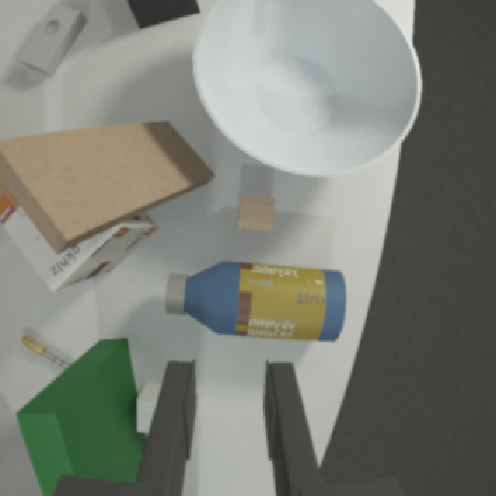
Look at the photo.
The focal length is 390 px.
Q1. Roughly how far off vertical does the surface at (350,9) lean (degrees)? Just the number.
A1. 28

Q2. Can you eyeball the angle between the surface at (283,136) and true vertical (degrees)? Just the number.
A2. 41

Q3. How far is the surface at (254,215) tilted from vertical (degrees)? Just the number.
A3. 90

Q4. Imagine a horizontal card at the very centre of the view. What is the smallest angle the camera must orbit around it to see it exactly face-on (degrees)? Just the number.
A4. 4

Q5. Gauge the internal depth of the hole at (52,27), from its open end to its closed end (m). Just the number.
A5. 0.005

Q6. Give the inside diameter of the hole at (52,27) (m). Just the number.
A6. 0.016

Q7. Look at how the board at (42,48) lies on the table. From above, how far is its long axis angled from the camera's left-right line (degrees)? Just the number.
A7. 62

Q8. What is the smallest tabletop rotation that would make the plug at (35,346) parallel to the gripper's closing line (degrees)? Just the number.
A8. 28

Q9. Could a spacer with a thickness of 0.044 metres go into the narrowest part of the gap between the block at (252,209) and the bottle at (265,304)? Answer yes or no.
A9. No

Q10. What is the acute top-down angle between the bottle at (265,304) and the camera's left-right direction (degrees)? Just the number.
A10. 5

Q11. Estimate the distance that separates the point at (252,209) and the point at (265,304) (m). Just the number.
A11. 0.071

